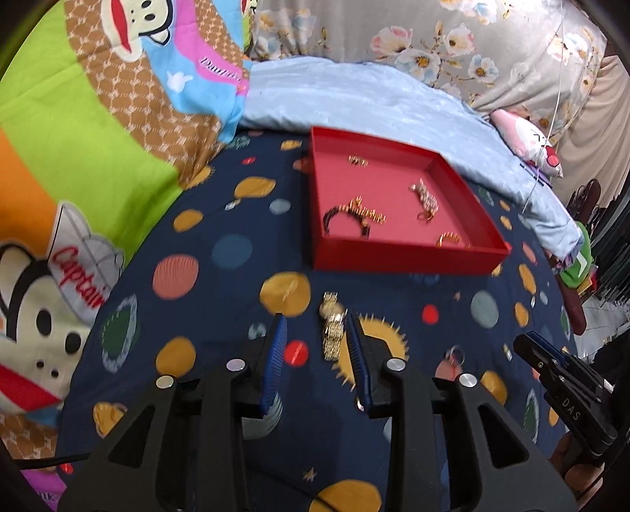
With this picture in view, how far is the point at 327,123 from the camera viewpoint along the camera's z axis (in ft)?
1.272

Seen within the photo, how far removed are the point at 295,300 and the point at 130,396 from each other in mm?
167

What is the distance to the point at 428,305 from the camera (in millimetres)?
226

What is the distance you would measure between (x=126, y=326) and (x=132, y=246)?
8.9 centimetres

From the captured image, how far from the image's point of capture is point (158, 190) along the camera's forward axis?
23.2cm

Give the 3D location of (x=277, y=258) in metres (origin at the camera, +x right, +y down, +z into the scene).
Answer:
(-0.037, 0.003, 0.232)

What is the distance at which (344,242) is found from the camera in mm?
197

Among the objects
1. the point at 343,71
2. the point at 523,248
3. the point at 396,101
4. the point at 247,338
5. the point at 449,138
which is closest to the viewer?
the point at 247,338

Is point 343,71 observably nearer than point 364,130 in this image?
No

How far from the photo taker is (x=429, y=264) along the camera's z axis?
23.3 cm

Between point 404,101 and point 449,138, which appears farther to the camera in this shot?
point 404,101

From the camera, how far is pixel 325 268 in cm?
22.7

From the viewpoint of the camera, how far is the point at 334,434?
0.142 m

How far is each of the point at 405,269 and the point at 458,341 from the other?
96mm

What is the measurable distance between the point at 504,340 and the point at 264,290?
278mm

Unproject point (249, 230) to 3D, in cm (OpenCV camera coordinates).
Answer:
(-6.9, -2.7, 24.9)

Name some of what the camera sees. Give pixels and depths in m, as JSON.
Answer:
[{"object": "gold watch", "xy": [333, 325], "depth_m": 0.189}, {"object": "bed", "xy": [221, 284], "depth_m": 0.205}]

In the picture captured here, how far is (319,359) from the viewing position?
17.9cm
